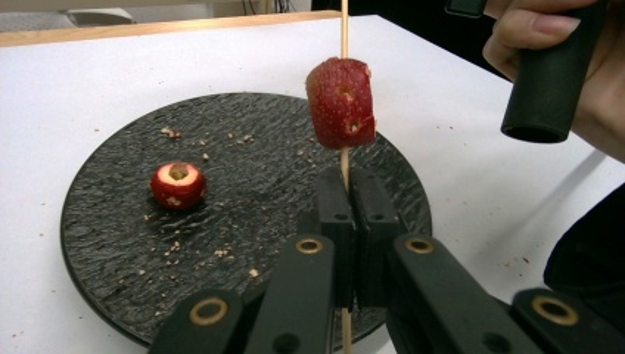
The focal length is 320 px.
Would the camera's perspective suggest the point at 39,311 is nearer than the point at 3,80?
Yes

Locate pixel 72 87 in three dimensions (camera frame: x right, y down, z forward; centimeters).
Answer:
(-21.0, -7.9, 27.8)

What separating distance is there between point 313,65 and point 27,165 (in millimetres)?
285

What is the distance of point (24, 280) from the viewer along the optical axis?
15.5cm

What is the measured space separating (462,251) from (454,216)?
3.1 cm

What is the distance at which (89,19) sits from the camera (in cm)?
148.5

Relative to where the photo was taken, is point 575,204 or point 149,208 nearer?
point 149,208

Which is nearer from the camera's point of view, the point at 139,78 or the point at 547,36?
the point at 547,36

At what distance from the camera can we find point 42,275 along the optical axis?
6.23 inches

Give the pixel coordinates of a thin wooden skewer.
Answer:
[344,158]

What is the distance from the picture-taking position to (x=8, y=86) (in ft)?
0.873

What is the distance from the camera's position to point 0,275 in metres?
0.156

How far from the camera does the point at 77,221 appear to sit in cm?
15.8

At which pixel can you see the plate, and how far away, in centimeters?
[103, 244], 15.5 centimeters

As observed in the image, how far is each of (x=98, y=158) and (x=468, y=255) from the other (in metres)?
0.238

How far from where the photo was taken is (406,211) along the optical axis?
200 mm

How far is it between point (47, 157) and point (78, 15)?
1688 mm

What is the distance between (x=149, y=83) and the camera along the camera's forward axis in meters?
0.301

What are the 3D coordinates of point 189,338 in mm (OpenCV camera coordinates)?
(-19, 24, 48)
